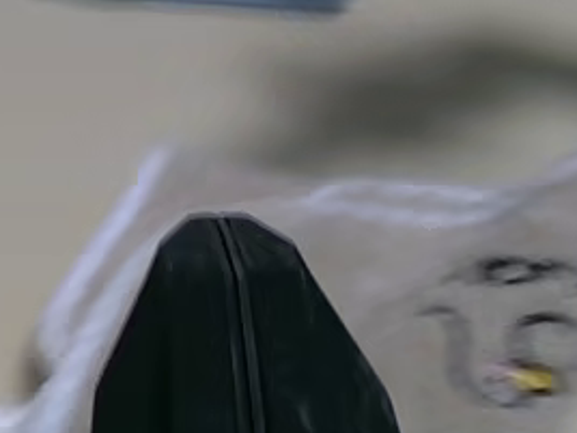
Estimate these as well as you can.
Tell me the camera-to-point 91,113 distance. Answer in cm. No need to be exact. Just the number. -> 35
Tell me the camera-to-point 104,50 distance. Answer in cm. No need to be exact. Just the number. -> 39
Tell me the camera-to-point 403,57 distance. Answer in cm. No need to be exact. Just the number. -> 41
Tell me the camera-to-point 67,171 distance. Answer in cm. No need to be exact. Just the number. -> 31
